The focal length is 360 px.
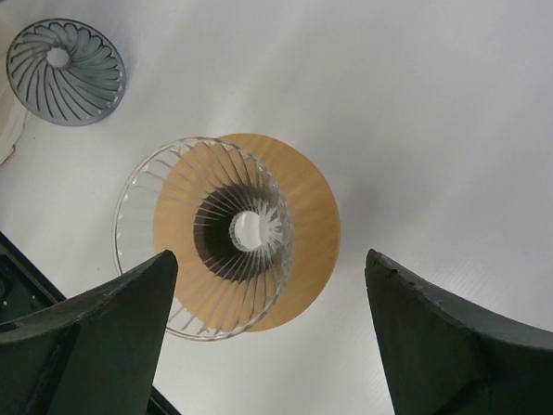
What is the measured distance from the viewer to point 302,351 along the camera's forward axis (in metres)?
0.353

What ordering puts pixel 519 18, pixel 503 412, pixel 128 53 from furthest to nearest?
pixel 128 53, pixel 519 18, pixel 503 412

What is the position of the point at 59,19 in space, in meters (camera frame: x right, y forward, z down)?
(-0.258, 0.431, -0.224)

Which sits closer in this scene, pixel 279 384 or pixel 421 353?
pixel 421 353

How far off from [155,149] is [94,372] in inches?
13.90

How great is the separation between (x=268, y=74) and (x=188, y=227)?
206mm

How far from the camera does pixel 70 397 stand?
2.79 inches

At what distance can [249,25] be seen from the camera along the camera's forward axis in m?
0.372

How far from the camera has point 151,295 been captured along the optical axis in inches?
4.59

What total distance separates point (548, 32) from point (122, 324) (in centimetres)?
37.2

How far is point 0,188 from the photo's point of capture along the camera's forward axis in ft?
1.554

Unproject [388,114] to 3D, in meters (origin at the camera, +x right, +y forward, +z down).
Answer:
(0.102, 0.330, -0.085)

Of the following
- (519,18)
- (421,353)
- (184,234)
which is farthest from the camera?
(519,18)

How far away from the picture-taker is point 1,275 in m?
0.464

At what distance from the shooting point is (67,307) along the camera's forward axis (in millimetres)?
87

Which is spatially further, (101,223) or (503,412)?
(101,223)

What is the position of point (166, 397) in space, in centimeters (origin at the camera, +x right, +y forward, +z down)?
(-12.1, 39.8, 21.0)

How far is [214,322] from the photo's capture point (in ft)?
0.728

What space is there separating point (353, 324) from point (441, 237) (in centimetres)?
11.3

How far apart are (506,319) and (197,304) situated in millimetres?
180

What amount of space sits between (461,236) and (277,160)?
0.639 feet

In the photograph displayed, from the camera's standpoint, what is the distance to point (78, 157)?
0.436 m

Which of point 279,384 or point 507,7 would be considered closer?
point 507,7
